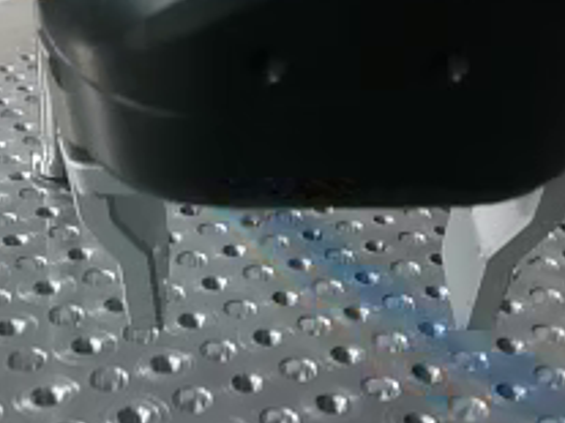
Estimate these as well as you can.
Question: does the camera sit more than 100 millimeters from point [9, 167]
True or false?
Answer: True.

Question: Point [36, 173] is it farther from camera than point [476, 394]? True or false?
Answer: True.

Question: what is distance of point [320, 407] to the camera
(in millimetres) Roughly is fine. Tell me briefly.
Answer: In this image, the depth of point [320, 407] is roughly 184 millimeters.

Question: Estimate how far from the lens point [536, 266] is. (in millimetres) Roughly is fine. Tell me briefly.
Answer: The range from the camera to point [536, 266] is 256 millimeters.

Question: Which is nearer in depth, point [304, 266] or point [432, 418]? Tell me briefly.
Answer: Of point [304, 266] and point [432, 418], the camera is closer to point [432, 418].

